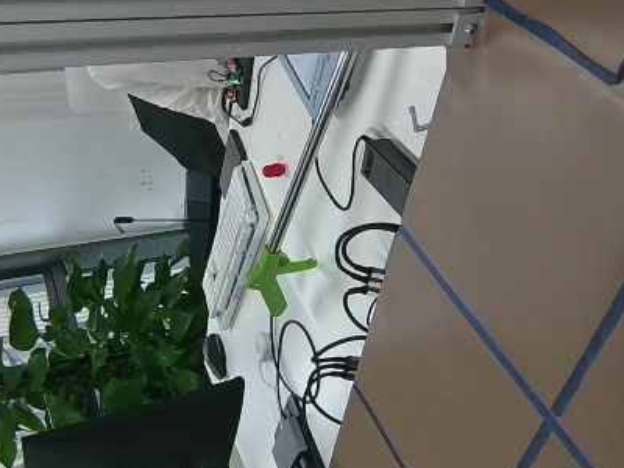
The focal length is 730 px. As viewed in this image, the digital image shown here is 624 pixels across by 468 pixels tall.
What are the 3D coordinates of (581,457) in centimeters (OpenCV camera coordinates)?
(19.6, 16.3, 53.9)

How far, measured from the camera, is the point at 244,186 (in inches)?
50.30

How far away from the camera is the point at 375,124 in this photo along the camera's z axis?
88.2 cm

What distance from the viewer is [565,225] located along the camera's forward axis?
1.699 feet

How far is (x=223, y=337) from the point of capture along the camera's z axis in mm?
1617

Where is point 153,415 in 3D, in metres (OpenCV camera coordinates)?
(-0.224, 0.257, 1.019)

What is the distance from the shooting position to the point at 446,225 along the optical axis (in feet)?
2.115

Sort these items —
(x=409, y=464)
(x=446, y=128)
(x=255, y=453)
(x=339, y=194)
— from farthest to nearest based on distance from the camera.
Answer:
(x=255, y=453)
(x=339, y=194)
(x=409, y=464)
(x=446, y=128)

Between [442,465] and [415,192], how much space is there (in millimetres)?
268

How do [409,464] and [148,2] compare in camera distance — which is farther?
[409,464]

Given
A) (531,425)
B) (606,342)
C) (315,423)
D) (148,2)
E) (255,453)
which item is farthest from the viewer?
(255,453)

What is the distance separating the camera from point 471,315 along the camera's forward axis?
63.5 centimetres

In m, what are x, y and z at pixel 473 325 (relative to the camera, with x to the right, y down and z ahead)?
(0.139, 0.079, 0.635)

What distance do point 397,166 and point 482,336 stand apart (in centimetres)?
24.9

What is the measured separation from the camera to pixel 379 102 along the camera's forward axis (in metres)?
0.867

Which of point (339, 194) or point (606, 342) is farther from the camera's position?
point (339, 194)

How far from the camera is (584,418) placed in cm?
52.9

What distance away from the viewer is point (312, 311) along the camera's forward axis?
44.99 inches

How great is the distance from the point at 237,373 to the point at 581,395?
109.6cm

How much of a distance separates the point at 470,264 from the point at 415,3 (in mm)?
224

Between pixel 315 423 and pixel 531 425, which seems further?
pixel 315 423

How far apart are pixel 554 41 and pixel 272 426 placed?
104.9 cm

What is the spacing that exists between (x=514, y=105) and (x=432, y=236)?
0.162m
